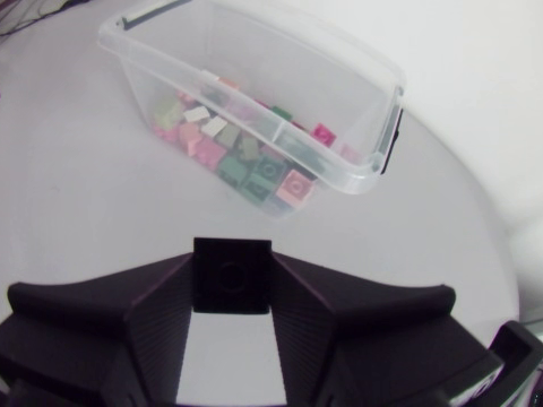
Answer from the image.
Is the spot at <298, 167> farther from the camera than the spot at <304, 225>, or is it the other way around?
Answer: The spot at <304, 225>
how far away is the spot at <304, 225> from the spot at <39, 278>
Answer: About 35.3 centimeters
the spot at <307, 268> or the spot at <157, 84> nearer to camera
Answer: The spot at <307, 268>
As seen in the photo, which lies farther from the camera: the spot at <40, 68> or the spot at <39, 278>?
Answer: The spot at <40, 68>
i need the depth for the spot at <249, 361>
Answer: About 24.9 centimeters
